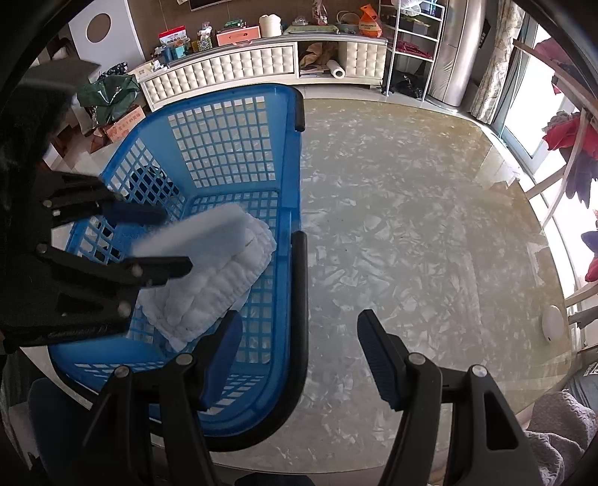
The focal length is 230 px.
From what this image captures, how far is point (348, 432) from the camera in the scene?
6.08 inches

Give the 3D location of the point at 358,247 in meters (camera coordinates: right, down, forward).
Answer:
(0.061, -0.008, 0.235)

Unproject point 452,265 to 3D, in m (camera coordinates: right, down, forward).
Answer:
(0.174, 0.012, 0.220)

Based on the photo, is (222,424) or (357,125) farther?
(357,125)

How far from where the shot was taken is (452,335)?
0.610 ft

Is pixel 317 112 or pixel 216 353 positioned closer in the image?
pixel 216 353

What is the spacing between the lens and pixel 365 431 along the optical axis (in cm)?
15.3

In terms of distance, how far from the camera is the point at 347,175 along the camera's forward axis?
0.28 metres

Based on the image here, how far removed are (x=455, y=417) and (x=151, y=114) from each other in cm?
31.2

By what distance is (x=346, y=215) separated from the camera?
25.3 cm

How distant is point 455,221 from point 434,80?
5.229 feet

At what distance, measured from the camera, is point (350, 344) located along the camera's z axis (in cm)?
19.2

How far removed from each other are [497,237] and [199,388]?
1.190 feet

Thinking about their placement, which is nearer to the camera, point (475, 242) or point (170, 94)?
point (475, 242)

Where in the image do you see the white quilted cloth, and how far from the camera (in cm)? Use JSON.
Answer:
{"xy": [209, 295], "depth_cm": 16.4}

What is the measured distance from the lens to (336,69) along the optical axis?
3.599ft

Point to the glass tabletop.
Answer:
(411,209)

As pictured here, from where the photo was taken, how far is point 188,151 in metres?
0.21

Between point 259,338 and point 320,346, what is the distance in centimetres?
5.4
